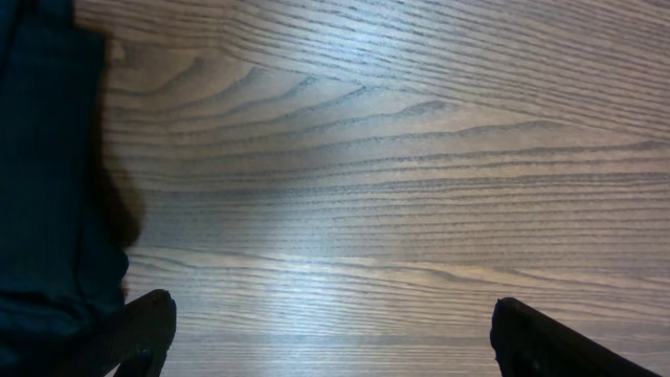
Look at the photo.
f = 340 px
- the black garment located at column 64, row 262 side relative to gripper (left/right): left
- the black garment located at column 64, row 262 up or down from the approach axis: down
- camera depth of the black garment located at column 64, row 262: 17.6 cm
